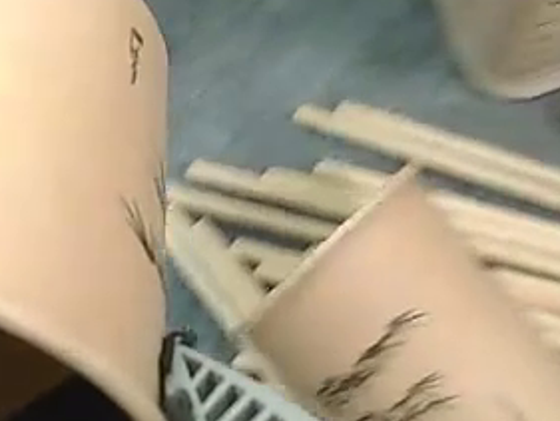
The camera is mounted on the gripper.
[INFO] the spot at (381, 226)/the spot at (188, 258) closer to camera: The spot at (381, 226).
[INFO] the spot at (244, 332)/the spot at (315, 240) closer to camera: The spot at (244, 332).
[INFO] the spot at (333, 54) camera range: 0.33 m.
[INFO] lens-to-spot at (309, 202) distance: 0.32 m.
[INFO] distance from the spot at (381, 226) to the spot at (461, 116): 0.09 m.
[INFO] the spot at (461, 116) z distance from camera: 0.32 m.
